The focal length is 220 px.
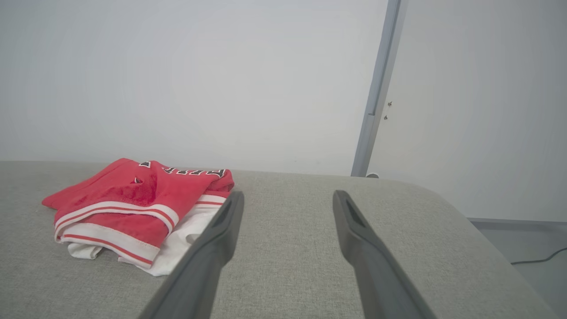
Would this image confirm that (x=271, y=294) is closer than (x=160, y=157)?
Yes

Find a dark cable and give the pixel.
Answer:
(536,261)

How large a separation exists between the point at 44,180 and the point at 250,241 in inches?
16.52

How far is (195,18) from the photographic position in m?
0.460

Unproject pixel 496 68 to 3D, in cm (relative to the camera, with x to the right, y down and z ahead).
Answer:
(55.0, -23.0, 53.3)

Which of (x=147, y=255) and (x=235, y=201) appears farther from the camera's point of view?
(x=147, y=255)

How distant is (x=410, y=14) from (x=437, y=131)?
12.10 inches

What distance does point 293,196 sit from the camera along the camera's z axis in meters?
0.368

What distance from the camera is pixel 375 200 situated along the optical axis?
363 millimetres

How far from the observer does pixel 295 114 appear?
56.8 centimetres

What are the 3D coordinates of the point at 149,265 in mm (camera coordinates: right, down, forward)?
(-141, 114, 226)

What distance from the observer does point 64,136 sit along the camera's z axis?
22.43 inches

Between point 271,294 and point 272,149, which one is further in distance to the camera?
point 272,149

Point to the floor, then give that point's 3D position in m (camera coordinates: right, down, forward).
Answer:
(522, 239), at (0.826, 0.281, 0.701)

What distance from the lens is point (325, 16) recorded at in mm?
474

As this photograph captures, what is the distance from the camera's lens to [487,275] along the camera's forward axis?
24.2cm

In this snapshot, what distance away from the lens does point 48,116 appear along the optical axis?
543mm

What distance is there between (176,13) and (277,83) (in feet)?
0.853

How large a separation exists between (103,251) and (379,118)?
607mm
